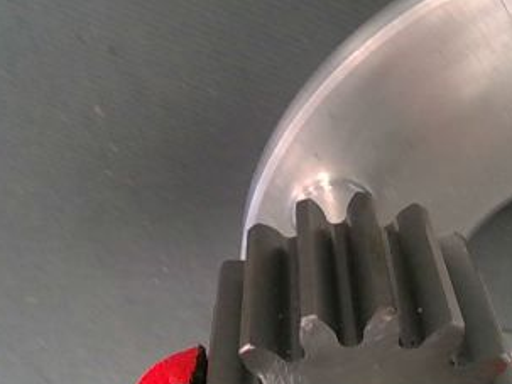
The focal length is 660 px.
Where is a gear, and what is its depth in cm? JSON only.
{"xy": [362, 378], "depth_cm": 7.9}
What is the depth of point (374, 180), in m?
0.12
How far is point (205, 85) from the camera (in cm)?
11.8
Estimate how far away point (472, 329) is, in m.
0.08
